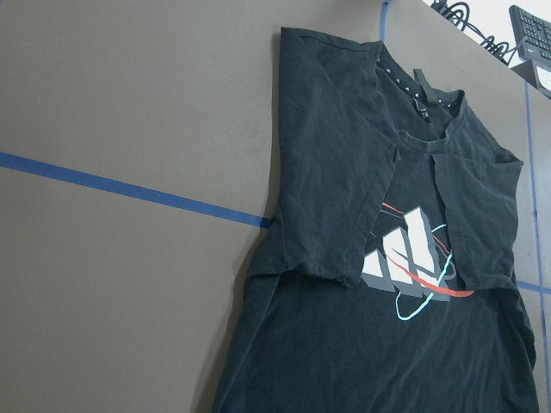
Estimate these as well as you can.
### Nearer to camera: the spot at (469, 61), or the spot at (160, 17)? Reply in plain English.
The spot at (160, 17) is closest.

### What is the direct line distance between the spot at (67, 207) and the spot at (52, 350)? Reply in plain English.
My estimate is 9.9 cm.

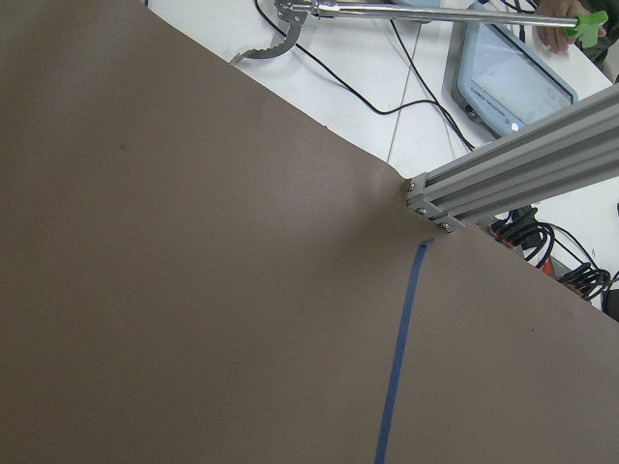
### Nearer to camera: the spot at (483, 363), or the spot at (87, 147)? Reply in plain English.
The spot at (87, 147) is closest.

### What is the direct line distance between the spot at (87, 147) and the spot at (381, 432)? Reply in plain English.
My estimate is 31.3 cm.

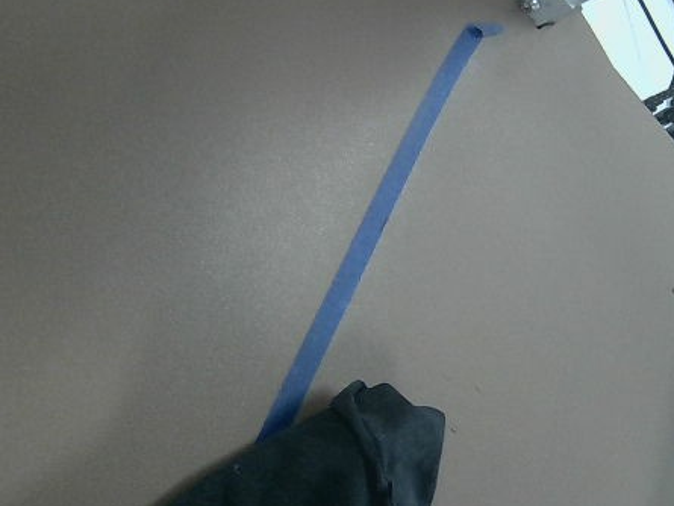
### Nearer to camera: the spot at (658, 270), or the spot at (246, 184)? Reply in plain English.
The spot at (246, 184) is closest.

### What is the direct line distance between the spot at (246, 184) and the spot at (330, 131)? Reply in plain English.
My estimate is 4.2 cm.

